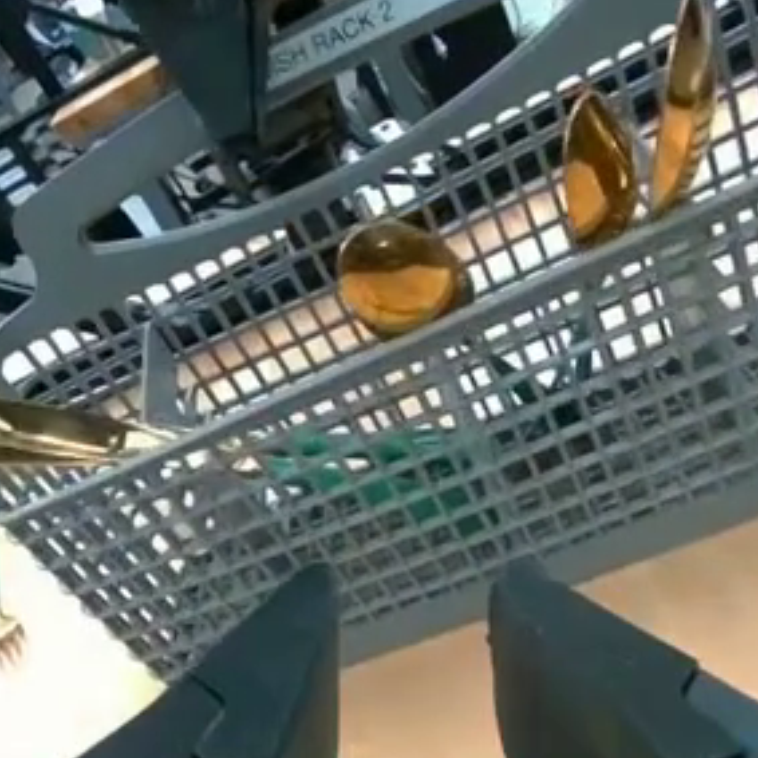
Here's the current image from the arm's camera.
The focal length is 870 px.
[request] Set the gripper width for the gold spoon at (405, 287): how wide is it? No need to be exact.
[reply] 0.03 metres wide.
